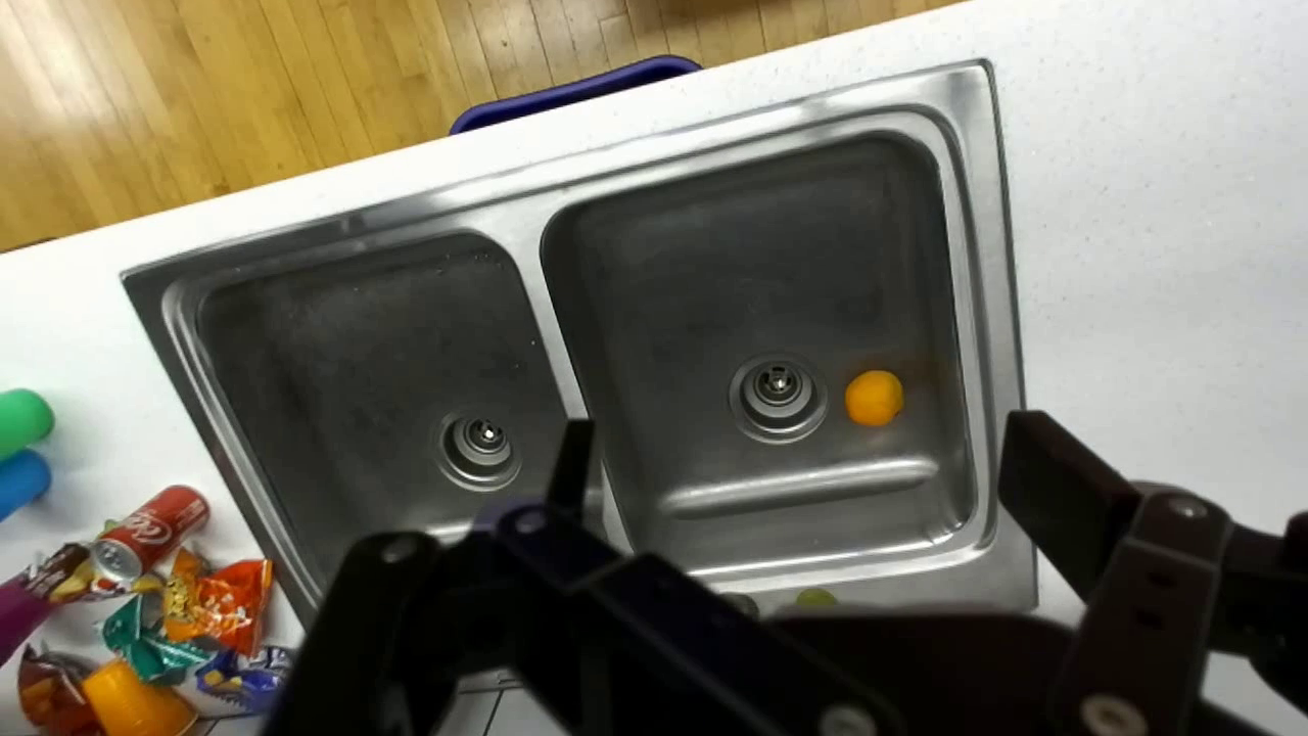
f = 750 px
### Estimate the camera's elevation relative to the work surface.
The camera is at 25.7 inches.

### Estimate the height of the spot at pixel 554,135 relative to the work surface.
It's 0.0 inches up.

